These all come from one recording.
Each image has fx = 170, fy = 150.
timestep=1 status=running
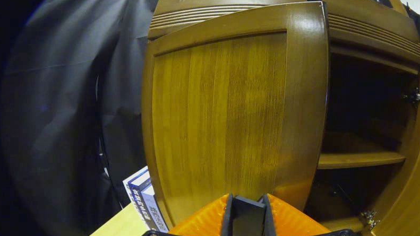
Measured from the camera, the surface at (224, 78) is 15.3 cm away.
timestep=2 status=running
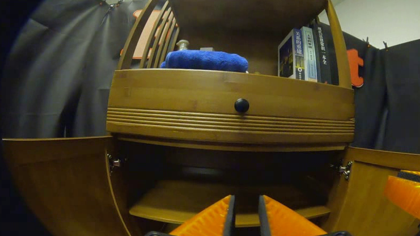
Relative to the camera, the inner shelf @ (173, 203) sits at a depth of 33.1 cm.
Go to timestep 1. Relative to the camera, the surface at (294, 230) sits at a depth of 6.4 cm.
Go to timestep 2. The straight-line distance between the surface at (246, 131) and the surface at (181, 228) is 19.3 cm.
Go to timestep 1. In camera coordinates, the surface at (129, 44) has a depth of 59.8 cm.
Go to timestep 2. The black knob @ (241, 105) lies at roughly 25.0 cm from the camera.
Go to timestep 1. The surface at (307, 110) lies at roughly 11.1 cm from the camera.
